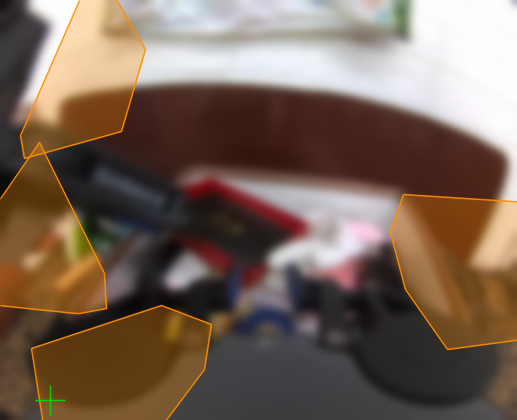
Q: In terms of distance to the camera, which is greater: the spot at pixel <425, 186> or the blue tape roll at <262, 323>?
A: The spot at pixel <425, 186>.
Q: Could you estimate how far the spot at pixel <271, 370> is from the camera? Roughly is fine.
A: 0.05 m.
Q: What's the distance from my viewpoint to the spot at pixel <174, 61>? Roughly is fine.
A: 0.29 m.
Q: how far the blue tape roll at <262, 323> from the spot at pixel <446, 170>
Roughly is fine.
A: 0.33 m.
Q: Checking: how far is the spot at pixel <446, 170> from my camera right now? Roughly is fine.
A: 0.28 m.
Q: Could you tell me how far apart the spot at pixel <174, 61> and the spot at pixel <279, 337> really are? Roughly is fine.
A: 0.38 m.
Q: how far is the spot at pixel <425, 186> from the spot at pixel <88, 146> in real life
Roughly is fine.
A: 0.38 m.
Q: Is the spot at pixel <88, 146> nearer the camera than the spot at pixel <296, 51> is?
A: Yes.
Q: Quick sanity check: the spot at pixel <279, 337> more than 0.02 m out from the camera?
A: Yes.
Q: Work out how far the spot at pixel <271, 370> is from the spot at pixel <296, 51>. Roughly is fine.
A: 0.34 m.
